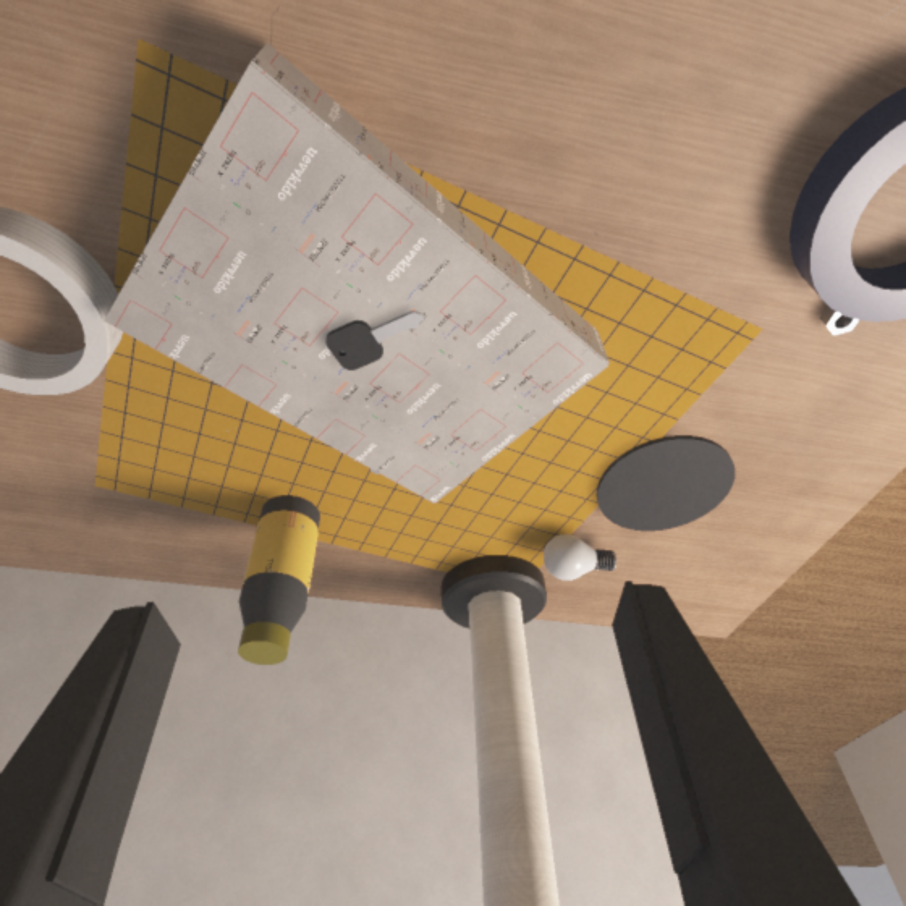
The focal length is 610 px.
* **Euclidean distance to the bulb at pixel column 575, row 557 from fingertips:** 36.7 cm
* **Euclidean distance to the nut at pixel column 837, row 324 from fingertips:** 35.2 cm
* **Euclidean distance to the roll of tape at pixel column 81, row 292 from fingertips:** 27.9 cm
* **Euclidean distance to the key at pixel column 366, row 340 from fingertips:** 22.1 cm
